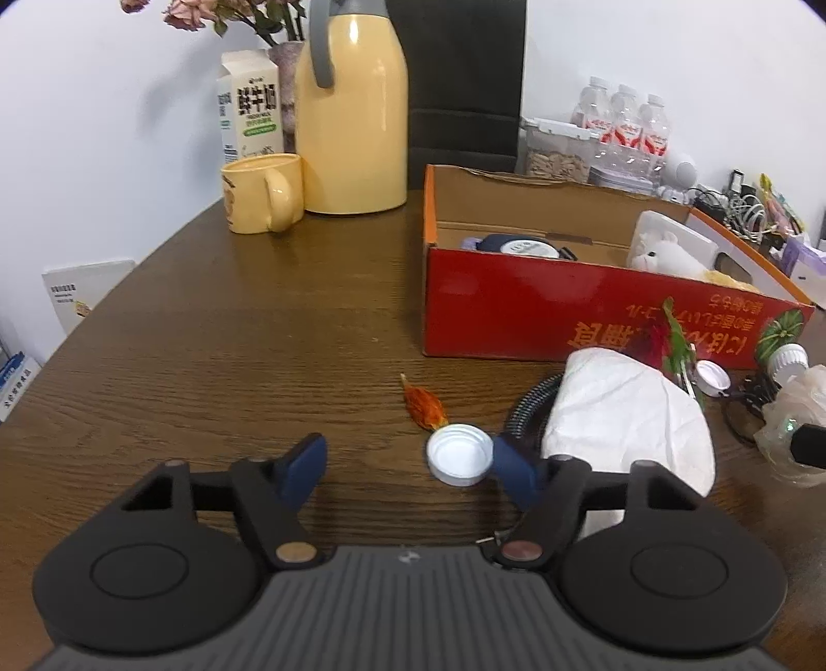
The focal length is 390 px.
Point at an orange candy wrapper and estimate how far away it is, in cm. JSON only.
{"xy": [425, 405], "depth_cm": 18.4}
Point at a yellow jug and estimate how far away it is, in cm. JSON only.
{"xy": [354, 109], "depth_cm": 36.1}
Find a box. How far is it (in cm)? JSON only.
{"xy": [594, 315], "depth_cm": 20.0}
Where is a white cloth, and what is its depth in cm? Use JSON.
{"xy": [628, 413], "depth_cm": 14.9}
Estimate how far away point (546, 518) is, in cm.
7.1
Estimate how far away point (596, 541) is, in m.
0.06
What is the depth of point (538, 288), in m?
0.19
